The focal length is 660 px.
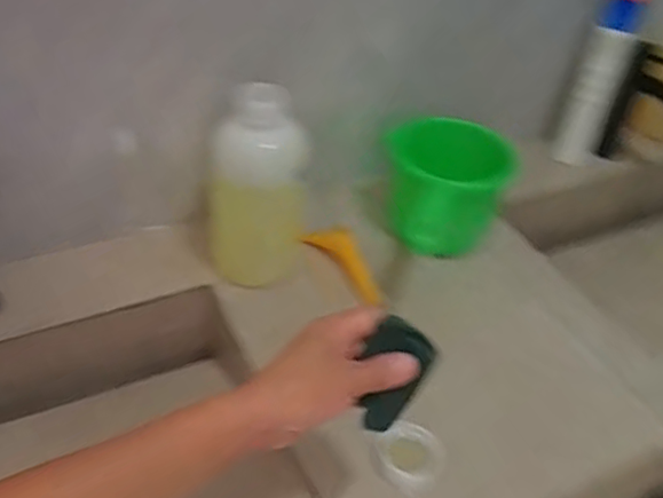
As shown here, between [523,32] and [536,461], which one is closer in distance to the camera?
[536,461]

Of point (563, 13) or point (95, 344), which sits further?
point (563, 13)

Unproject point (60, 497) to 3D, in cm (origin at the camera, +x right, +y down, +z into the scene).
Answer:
(-15.3, 13.9, 37.3)

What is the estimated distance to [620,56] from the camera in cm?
86.7

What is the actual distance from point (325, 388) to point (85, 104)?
43.2 centimetres

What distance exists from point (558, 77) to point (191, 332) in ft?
1.91

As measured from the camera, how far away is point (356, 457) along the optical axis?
0.58 m

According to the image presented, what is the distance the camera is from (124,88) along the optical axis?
0.68 metres

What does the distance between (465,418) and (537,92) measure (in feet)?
1.58

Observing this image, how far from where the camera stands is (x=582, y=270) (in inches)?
35.45

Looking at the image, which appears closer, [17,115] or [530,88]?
[17,115]

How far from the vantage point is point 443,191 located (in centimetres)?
69.8

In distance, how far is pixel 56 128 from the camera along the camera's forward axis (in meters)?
0.68

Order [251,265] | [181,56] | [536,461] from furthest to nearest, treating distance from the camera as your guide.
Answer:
[251,265], [181,56], [536,461]

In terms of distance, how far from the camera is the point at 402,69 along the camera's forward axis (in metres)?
0.81

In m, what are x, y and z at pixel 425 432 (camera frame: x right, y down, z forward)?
(0.079, 0.155, 0.587)

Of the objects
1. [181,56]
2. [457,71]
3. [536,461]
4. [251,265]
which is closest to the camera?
[536,461]

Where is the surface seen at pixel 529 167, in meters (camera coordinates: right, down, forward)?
(0.284, -0.119, 0.969)

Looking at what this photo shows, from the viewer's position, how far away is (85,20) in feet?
2.06

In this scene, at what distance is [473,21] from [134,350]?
1.828 feet

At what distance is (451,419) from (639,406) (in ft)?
0.60

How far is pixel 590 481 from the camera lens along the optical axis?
596mm

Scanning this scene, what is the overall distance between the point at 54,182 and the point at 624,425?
619 mm
